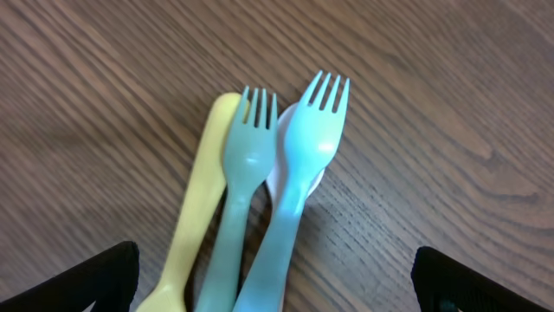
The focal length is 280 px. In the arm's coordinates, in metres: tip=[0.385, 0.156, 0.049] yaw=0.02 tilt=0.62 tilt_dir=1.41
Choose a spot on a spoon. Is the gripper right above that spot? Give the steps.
Spoon: at (275, 178)
Going straight down, the gripper lands at: (265, 240)
Offset right in the picture ≈ 0.006 m
Offset up in the picture ≈ 0.030 m
Picture right, in the arm's axes = (cos(yaw), sin(yaw)) = (cos(0.02), sin(0.02)) = (1.000, 0.020)
Picture up, in the arm's axes = (-sin(yaw), cos(yaw)) = (-0.020, 1.000)
Move = offset right × picture right + offset up × picture up = 0.006 × (1.000, 0.020) + 0.030 × (-0.020, 1.000) = (0.005, 0.030) m
Goal = tip + move = (0.385, 0.156) + (0.005, 0.030) = (0.390, 0.186) m
Distance to move = √(0.005² + 0.030²) = 0.030 m
Lined up (within 0.02 m)? 0.030 ≥ 0.02, so no
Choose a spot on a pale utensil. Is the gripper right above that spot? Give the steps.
Pale utensil: at (314, 131)
Going straight down, the gripper lands at: (265, 240)
Offset right in the picture ≈ 0.022 m
Offset up in the picture ≈ 0.052 m
Picture right, in the arm's axes = (cos(yaw), sin(yaw)) = (cos(0.02), sin(0.02)) = (1.000, 0.020)
Picture up, in the arm's axes = (-sin(yaw), cos(yaw)) = (-0.020, 1.000)
Move = offset right × picture right + offset up × picture up = 0.022 × (1.000, 0.020) + 0.052 × (-0.020, 1.000) = (0.021, 0.052) m
Goal = tip + move = (0.385, 0.156) + (0.021, 0.052) = (0.406, 0.208) m
Distance to move = √(0.021² + 0.052²) = 0.056 m
Lined up (within 0.02 m)? 0.056 ≥ 0.02, so no
